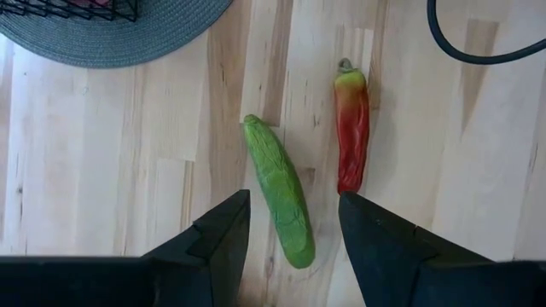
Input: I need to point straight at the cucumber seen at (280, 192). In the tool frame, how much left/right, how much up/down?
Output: left: 0.5 centimeters and down: 7.0 centimeters
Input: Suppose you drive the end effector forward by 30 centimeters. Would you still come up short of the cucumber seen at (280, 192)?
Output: nope
